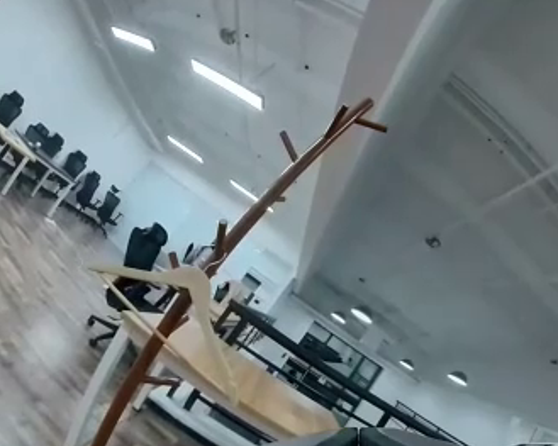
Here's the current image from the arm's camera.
Tell me: the spot at pixel x=536, y=156 or the coat rack at x=167, y=326, which is nearer the camera?
Answer: From the camera's viewpoint, the closer of the spot at pixel x=536, y=156 and the coat rack at x=167, y=326 is the coat rack at x=167, y=326.
Depth to the spot at pixel x=528, y=102, please. (in meters) A rough figure will do.
Answer: The spot at pixel x=528, y=102 sits 1.4 m from the camera.
Let me know the depth of the spot at pixel x=496, y=192. (in meters) A rough figure will do.
Answer: The distance between the lens and the spot at pixel x=496, y=192 is 2.0 m.
Quick one: depth of the spot at pixel x=255, y=384? (in meters) A rough figure will do.
Answer: The picture puts the spot at pixel x=255, y=384 at a depth of 1.1 m.
From the camera's point of view, is the spot at pixel x=536, y=102 or the spot at pixel x=151, y=355 farther away?
Answer: Comparing the spot at pixel x=151, y=355 with the spot at pixel x=536, y=102, the object at greater depth is the spot at pixel x=536, y=102.
From the camera, how far is the spot at pixel x=523, y=262? (in meters) A rough figure will do.
Answer: The spot at pixel x=523, y=262 sits 2.1 m from the camera.
